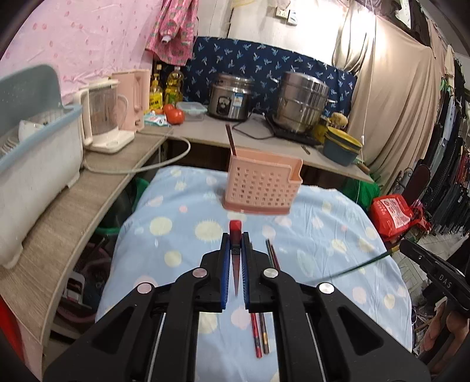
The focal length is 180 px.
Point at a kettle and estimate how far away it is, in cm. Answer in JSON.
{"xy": [103, 117], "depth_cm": 41.1}
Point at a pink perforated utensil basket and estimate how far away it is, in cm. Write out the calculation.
Location: (261, 185)
Edges: (259, 213), (269, 152)
Size in pixels = sqrt((269 - 259)^2 + (213 - 152)^2) = 62 px
True size ≈ 15.9 cm
Depth = focal length * true size / size in pixels = 180 * 15.9 / 62 = 46.2 cm
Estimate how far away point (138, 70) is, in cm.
45.0
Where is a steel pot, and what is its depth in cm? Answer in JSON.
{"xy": [303, 103], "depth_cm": 78.7}
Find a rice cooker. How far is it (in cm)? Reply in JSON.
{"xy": [231, 97], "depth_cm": 86.9}
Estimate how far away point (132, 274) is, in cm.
26.5
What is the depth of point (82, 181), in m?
0.33
